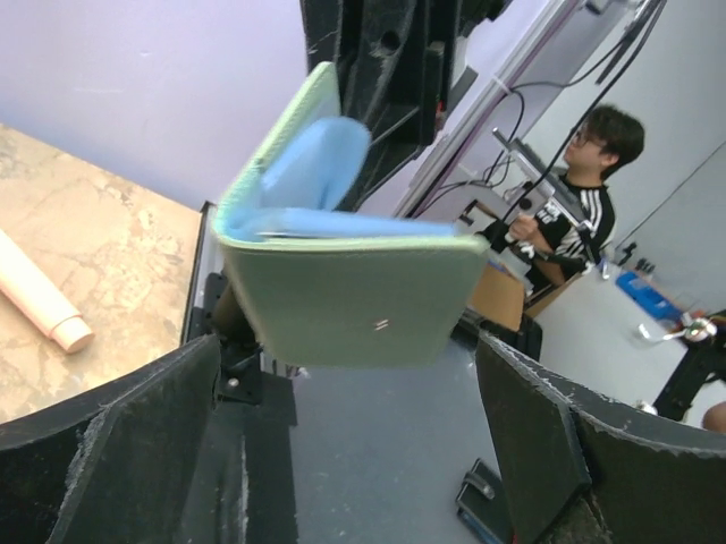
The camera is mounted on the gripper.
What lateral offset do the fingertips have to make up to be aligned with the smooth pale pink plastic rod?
left by 11.3 inches
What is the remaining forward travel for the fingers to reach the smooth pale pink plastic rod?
6.5 inches
